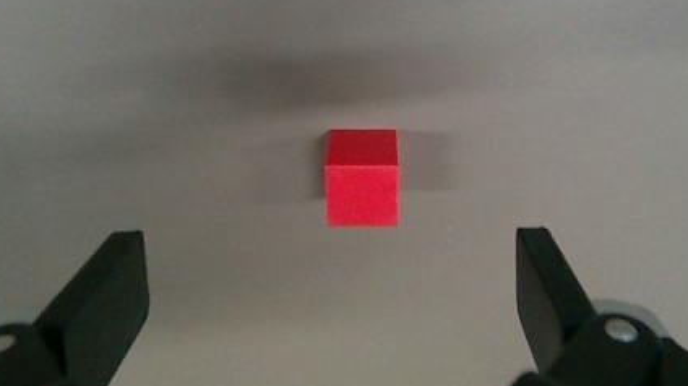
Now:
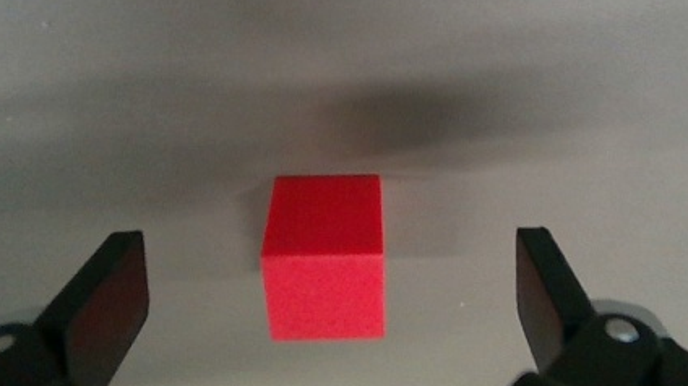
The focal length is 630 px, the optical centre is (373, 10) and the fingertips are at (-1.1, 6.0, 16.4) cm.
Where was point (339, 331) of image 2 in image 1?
[370, 222]
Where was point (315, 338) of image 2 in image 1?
[355, 225]
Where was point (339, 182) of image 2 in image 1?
[369, 133]
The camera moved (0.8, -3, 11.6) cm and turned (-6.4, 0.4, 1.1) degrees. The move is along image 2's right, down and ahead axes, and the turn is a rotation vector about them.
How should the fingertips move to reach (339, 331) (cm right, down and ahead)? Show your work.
In image 1: (370, 222)
Lens distortion: small
Without the rotation = (370, 222) rotated by (6.4, -0.4, -1.1) degrees = (369, 146)
Disparity in y = 146 - 331 = -185 px
Pixels from centre = 146 - 10 = 136 px
Depth = (focal length × move down - pixels from centre × move ahead) / disparity = (630 × (-3) - 136 × 11.6) / (-185) = (-1890 - 1577.6) / (-185) = -3467.6 / (-185) = 18.7 cm
Right of the camera = (x - centre x) × depth / focal length = (339 - 373) × 18.7 / 630 = -1.0 cm
Down from the camera = (y - centre y) × depth / focal length = (331 - 10) × 18.7 / 630 = 9.5 cm
From the fingertips = (right, down, depth) - fingertips = (-1.0, 9.5, 18.7) - (-1.1, 6.0, 16.4) = (0.1, 3.5, 2.3) cm
Between the fingers? no
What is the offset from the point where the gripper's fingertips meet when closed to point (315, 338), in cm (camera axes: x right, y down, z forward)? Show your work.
In image 1: (355, 225)
Lens distortion: small
Without the rotation = (355, 225) rotated by (6.4, -0.4, -1.1) degrees = (355, 149)
Disparity in y = 149 - 338 = -189 px
Pixels from centre = 149 - 10 = 139 px
Depth = (focal length × move down - pixels from centre × move ahead) / disparity = (630 × (-3) - 139 × 11.6) / (-189) = (-1890 - 1612.4) / (-189) = -3502.4 / (-189) = 18.5 cm
Right of the camera = (x - centre x) × depth / focal length = (315 - 373) × 18.5 / 630 = -1.7 cm
Down from the camera = (y - centre y) × depth / focal length = (338 - 10) × 18.5 / 630 = 9.6 cm
From the fingertips = (right, down, depth) - fingertips = (-1.7, 9.6, 18.5) - (-1.1, 6.0, 16.4) = (-0.6, 3.6, 2.1) cm
Between the fingers? no
